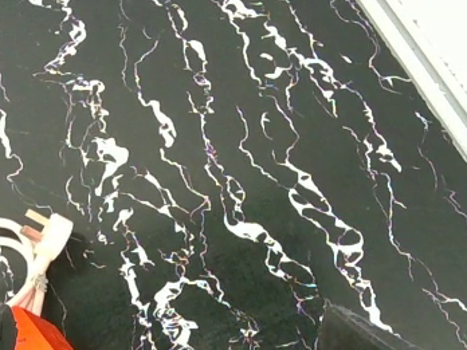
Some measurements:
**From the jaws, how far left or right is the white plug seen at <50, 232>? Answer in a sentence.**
It comes to 9.5 cm to the left.

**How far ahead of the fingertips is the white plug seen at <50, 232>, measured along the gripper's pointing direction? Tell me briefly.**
About 19.9 cm.

